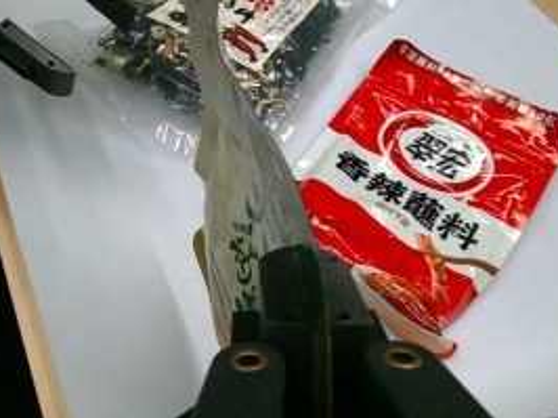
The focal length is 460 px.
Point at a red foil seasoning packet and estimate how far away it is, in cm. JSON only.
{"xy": [424, 171], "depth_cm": 33.2}
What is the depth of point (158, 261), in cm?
29.3
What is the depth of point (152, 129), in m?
0.329
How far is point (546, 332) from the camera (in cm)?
29.1
